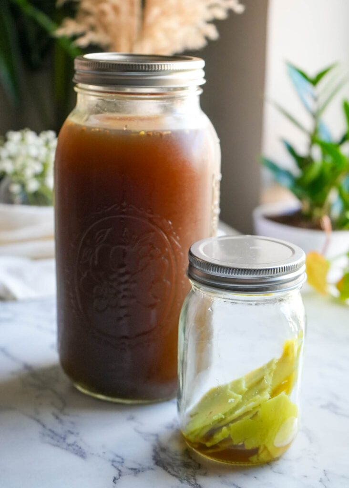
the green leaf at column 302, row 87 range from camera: 1.04 m
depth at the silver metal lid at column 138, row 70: 0.64 m
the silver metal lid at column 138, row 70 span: 0.09 m
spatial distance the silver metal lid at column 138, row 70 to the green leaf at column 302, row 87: 0.44 m
